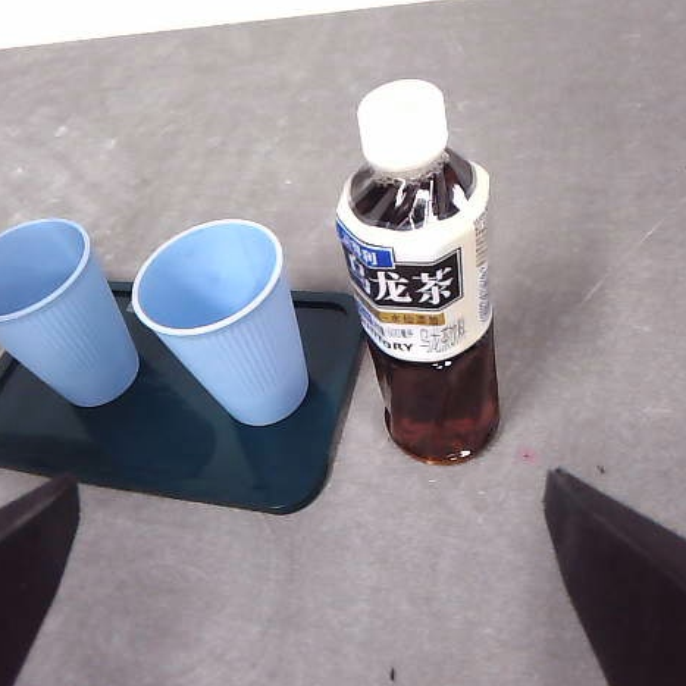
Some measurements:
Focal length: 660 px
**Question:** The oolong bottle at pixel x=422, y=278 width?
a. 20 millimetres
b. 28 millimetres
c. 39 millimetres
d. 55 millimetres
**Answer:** d. 55 millimetres

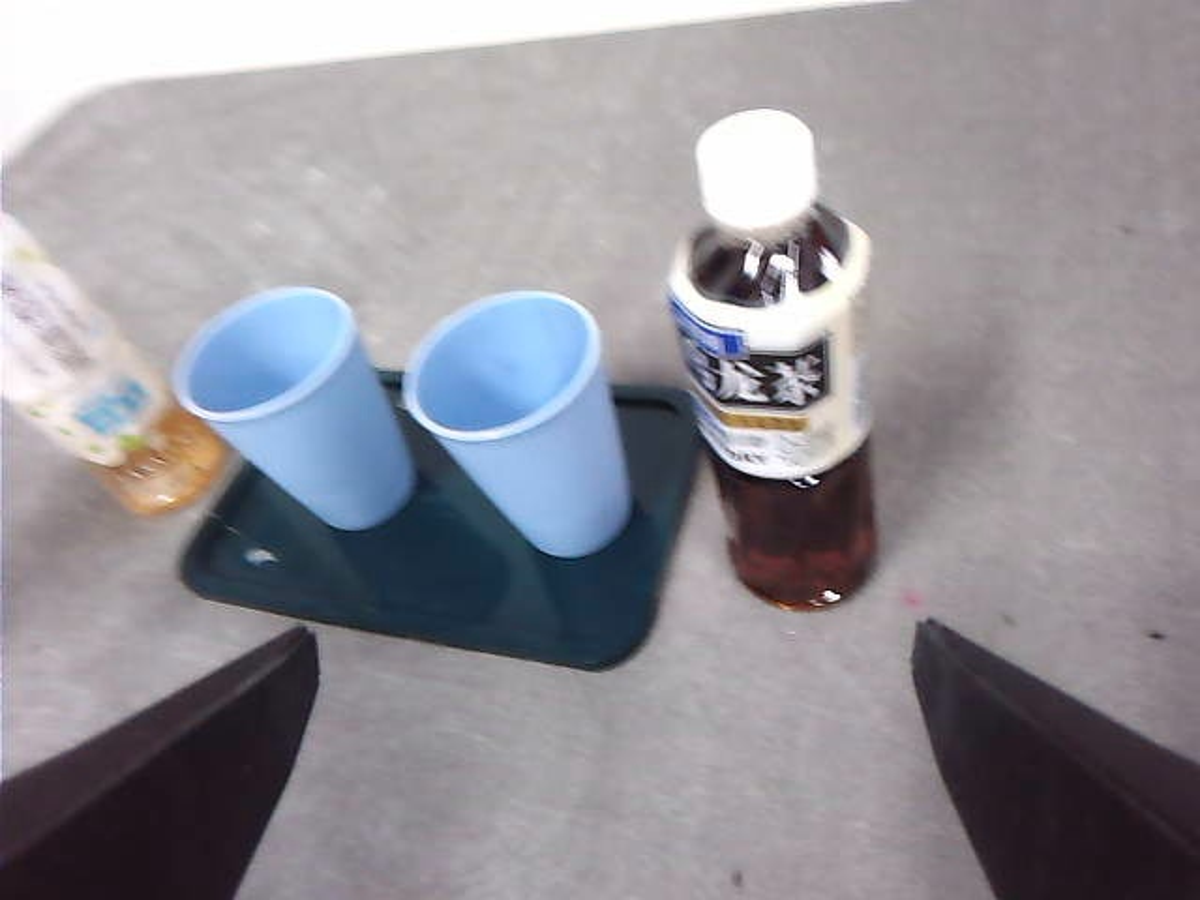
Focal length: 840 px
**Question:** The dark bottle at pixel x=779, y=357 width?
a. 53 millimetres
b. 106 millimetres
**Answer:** a. 53 millimetres

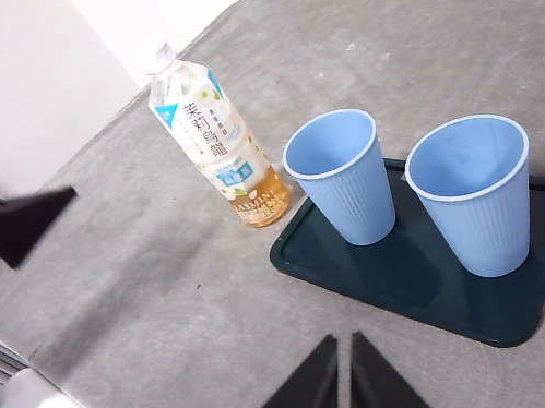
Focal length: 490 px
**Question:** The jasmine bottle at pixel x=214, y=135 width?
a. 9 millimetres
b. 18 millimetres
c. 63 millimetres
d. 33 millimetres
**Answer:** c. 63 millimetres

